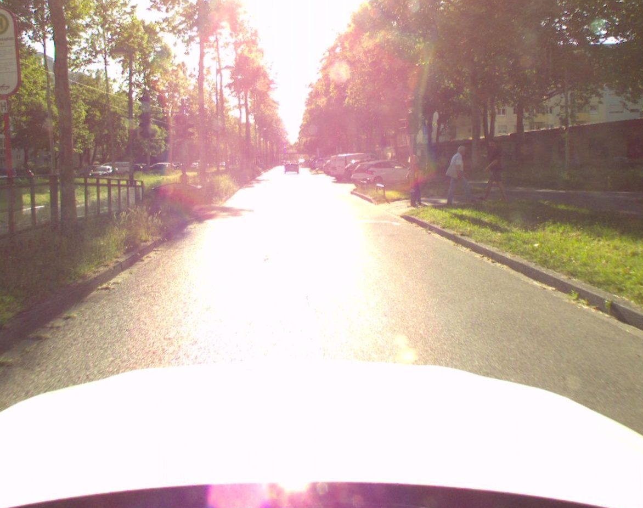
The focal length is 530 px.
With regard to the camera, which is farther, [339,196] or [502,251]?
[339,196]

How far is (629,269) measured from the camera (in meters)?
6.45

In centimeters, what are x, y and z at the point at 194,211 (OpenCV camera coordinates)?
(-357, -118, 1459)

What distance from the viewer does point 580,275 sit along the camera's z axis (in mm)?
6523

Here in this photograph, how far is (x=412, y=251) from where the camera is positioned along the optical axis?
9082 mm

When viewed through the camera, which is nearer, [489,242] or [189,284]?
[189,284]

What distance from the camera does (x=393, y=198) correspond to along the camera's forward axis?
19547 millimetres

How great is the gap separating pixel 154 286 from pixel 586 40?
3596cm

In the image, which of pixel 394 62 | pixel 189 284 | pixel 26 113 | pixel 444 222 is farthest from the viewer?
pixel 26 113

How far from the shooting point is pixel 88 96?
6689 centimetres

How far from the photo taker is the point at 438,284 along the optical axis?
681 cm

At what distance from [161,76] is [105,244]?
53947 millimetres

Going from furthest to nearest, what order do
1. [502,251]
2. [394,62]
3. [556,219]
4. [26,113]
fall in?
[26,113], [394,62], [556,219], [502,251]

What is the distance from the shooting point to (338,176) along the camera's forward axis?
3898 centimetres

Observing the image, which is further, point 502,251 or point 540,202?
point 540,202

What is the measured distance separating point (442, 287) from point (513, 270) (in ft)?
4.71

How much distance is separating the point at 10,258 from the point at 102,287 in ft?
4.32

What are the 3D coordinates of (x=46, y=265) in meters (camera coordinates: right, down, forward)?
(-3.44, 0.13, 6.49)

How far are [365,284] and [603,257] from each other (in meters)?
3.16

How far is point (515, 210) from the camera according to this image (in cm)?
1238

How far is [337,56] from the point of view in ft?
158

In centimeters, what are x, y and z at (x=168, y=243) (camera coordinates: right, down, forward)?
(-286, -21, 973)

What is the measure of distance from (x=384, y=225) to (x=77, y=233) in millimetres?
7001
